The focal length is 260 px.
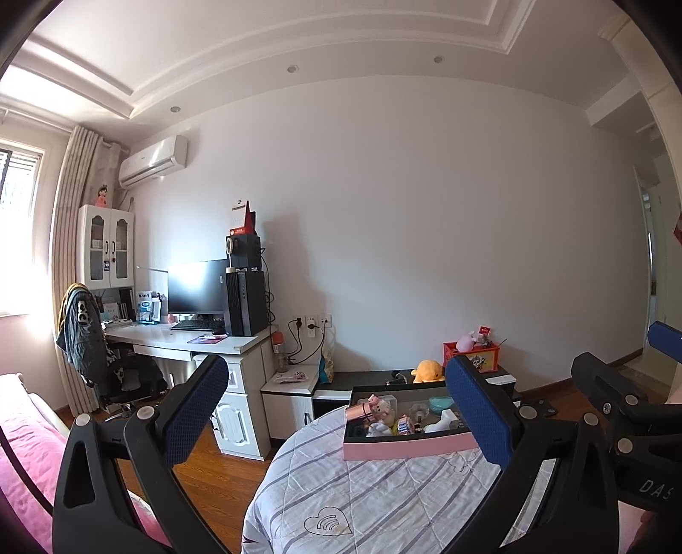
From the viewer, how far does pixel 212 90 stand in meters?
1.53

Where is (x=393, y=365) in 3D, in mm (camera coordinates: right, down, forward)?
(382, 558, 1626)

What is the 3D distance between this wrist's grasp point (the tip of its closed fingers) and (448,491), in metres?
0.39

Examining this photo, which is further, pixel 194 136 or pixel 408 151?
pixel 194 136

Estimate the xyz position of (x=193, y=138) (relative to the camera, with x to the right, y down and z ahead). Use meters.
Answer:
(-1.245, -1.252, 1.822)

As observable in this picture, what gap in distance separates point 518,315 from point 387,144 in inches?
59.51

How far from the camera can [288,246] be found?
1709mm

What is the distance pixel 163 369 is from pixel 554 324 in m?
3.33

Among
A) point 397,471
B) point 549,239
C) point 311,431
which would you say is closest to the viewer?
point 397,471

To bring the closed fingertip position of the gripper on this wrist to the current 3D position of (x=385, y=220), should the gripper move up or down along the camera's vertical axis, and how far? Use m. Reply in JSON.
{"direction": "up", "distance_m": 0.418}

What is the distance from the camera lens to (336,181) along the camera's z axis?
65.69 inches

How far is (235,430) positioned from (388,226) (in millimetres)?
1534

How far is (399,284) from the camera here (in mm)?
1620

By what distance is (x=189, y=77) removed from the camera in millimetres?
1325

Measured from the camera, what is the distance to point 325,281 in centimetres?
167.8

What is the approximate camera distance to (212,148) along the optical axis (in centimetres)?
179.3

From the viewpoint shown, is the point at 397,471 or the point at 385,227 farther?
the point at 385,227

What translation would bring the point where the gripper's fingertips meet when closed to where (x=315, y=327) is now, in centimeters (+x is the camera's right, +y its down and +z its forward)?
(-12.2, 26.4, 153.6)

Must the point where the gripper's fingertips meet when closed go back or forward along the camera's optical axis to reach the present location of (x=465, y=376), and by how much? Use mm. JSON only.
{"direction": "back", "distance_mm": 41}

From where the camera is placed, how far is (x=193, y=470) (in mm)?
1039

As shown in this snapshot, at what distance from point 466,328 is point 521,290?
512 mm

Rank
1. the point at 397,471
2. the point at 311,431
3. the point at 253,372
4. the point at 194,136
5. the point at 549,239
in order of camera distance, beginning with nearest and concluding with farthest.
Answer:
the point at 397,471 → the point at 311,431 → the point at 253,372 → the point at 549,239 → the point at 194,136

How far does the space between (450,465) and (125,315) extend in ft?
8.64

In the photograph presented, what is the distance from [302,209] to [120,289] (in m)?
1.92

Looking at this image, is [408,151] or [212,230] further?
[212,230]

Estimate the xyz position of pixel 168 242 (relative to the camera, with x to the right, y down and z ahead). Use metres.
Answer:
(-1.381, -0.317, 1.851)

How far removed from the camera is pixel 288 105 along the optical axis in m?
1.71
